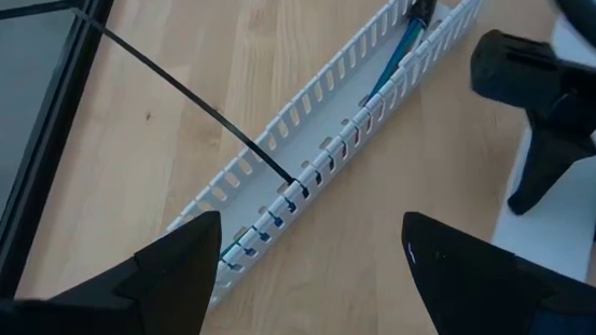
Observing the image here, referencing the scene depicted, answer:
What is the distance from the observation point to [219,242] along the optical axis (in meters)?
0.103

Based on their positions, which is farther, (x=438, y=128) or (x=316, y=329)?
(x=438, y=128)

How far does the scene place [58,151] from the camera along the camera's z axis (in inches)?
13.54

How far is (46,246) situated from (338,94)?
298mm

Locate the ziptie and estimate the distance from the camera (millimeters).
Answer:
[196, 99], 333 millimeters

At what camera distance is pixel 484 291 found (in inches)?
2.86

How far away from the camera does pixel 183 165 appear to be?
0.312 meters

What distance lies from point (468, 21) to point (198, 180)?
10.71 inches

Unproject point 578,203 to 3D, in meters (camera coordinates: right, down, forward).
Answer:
(0.193, 0.024, 0.245)

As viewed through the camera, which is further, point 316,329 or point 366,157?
point 366,157

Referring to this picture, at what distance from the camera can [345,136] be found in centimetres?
25.3

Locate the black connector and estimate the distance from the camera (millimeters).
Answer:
(421, 0), 323 millimeters

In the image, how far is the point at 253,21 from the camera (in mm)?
365

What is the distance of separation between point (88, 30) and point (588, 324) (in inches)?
18.78

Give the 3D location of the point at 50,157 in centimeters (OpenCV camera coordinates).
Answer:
(-24.7, -1.0, 33.6)

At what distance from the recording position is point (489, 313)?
0.071 meters

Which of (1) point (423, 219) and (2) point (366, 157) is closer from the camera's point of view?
(1) point (423, 219)

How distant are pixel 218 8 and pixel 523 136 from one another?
1.057ft

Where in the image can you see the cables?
(393, 61)

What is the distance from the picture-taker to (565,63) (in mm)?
194
